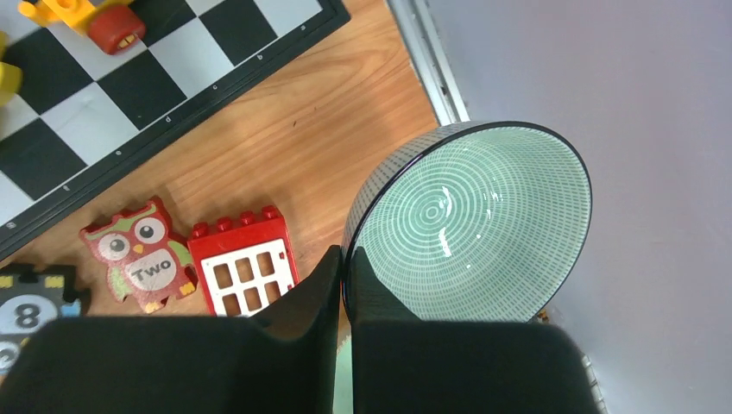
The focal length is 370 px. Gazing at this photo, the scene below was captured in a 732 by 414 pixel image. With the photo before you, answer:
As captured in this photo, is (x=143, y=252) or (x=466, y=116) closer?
(x=143, y=252)

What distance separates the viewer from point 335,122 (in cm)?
28.6

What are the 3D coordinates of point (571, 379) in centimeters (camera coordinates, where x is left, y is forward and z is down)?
(-1.7, 3.0, 1.4)

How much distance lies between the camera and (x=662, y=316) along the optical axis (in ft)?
0.969

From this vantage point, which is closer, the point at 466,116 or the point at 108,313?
the point at 108,313

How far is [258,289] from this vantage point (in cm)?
25.5

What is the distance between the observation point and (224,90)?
0.238 meters

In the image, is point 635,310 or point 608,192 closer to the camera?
point 608,192

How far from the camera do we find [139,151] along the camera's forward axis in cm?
22.8

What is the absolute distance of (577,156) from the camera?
5.59 inches

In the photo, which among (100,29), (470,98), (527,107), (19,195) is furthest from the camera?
(470,98)

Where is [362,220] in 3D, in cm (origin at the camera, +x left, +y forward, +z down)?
(0.0, 12.6, 0.5)

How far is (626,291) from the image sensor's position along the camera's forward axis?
31.6 centimetres

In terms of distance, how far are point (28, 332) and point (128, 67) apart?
174mm

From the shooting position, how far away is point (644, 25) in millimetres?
191

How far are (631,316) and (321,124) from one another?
12.56 inches

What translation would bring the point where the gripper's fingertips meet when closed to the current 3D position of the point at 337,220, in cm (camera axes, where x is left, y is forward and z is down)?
(1.5, 15.1, -0.7)

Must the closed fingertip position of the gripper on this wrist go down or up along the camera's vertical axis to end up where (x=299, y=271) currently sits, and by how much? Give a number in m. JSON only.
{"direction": "down", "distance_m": 0.033}

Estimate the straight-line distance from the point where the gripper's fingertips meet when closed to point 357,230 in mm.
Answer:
26

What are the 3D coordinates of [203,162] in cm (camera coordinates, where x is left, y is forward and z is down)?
(11.2, 25.9, -3.0)

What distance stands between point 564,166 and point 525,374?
13.9 centimetres

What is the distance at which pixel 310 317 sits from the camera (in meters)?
0.077

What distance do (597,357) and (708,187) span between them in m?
0.286

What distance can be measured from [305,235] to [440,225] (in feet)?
0.463

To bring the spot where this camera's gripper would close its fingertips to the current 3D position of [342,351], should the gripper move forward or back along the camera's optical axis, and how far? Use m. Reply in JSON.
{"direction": "back", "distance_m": 0.106}

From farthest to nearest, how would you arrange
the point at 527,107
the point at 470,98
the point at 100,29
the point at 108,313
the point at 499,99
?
1. the point at 470,98
2. the point at 499,99
3. the point at 527,107
4. the point at 108,313
5. the point at 100,29

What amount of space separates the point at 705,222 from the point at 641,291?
0.325ft
